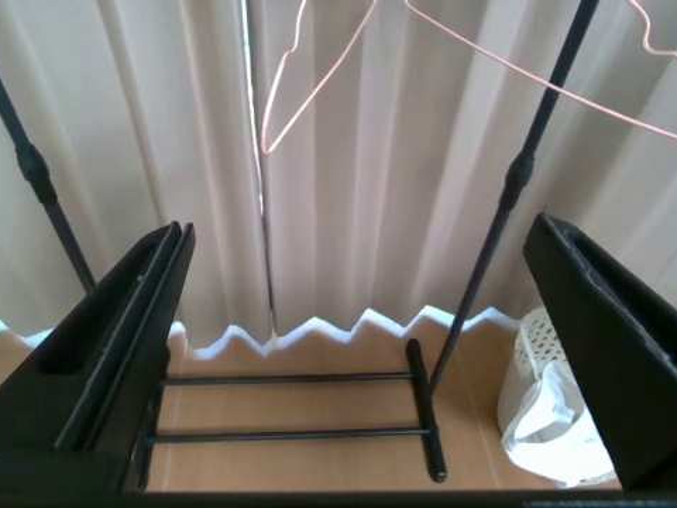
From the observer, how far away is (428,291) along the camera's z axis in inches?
56.10

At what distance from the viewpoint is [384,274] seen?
1.36 meters

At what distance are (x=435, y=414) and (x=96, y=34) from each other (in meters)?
1.20

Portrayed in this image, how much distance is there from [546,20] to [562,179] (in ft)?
1.35

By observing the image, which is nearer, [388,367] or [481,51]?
[481,51]

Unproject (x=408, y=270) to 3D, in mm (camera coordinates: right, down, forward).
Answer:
(193, 43, 1292)

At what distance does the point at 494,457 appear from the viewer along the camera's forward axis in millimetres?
1240

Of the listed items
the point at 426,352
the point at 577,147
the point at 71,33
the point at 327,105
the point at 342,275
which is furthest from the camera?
the point at 426,352

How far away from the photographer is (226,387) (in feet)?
4.39

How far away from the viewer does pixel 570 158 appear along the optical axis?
1086 millimetres

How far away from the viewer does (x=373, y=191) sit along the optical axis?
3.615 ft

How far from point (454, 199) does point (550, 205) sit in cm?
25.5

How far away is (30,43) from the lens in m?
0.73

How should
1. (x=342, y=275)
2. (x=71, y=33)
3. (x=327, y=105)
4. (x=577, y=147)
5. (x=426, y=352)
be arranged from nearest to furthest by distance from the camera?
(x=71, y=33), (x=327, y=105), (x=577, y=147), (x=342, y=275), (x=426, y=352)

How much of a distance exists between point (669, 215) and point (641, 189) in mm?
157

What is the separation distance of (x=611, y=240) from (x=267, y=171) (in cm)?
95.3

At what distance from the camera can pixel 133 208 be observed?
1.03m

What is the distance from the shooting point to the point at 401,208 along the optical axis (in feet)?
3.81

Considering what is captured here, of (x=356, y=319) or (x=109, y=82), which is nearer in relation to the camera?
(x=109, y=82)

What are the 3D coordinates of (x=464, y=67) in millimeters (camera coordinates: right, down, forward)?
(231, -344, 856)

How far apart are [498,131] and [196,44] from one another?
651mm

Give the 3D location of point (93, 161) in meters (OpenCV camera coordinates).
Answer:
(-0.494, -0.187, 0.920)

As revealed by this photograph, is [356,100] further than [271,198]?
No
